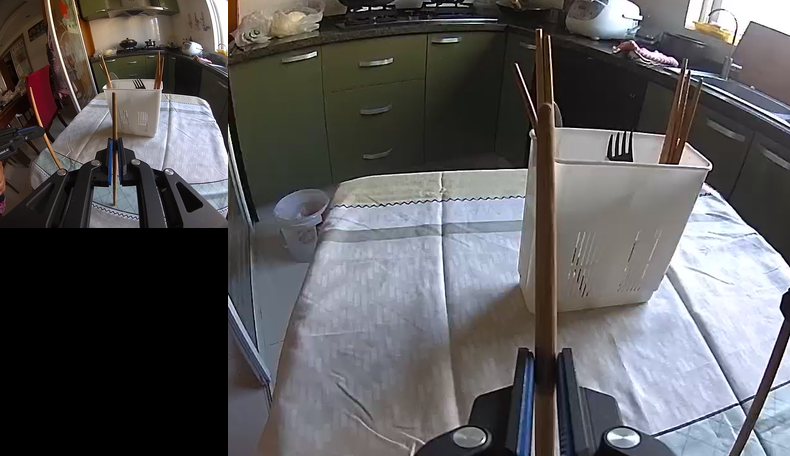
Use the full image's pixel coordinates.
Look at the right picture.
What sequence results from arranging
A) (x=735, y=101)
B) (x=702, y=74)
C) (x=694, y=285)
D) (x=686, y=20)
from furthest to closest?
(x=686, y=20) → (x=702, y=74) → (x=735, y=101) → (x=694, y=285)

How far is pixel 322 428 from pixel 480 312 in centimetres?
17.7

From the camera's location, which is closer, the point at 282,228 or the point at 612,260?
the point at 612,260

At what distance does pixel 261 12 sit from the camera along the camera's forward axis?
53.42 inches

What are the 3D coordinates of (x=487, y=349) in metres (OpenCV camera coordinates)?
(-0.019, 0.103, 0.326)

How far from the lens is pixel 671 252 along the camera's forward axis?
0.346 meters

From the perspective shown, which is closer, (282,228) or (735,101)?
(735,101)

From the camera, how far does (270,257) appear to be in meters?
1.443

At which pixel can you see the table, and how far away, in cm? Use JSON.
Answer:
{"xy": [416, 307], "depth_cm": 35.8}

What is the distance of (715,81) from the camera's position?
126.2cm

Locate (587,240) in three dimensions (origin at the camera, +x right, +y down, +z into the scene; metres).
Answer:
(0.063, 0.010, 0.315)

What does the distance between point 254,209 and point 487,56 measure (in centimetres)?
131.4

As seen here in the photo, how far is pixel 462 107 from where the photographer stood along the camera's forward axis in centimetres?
191.6

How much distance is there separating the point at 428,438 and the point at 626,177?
240 mm

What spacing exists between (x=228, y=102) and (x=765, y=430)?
1.870 m

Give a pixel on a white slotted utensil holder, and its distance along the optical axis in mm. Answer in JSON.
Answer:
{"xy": [611, 223], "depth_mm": 309}

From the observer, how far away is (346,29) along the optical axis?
4.799 feet

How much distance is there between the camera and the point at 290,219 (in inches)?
52.99

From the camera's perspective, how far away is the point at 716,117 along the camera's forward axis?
993mm

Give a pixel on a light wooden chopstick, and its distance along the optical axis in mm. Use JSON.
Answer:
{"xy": [543, 255], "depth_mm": 140}

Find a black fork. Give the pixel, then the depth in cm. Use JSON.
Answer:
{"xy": [620, 145], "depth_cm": 33.4}
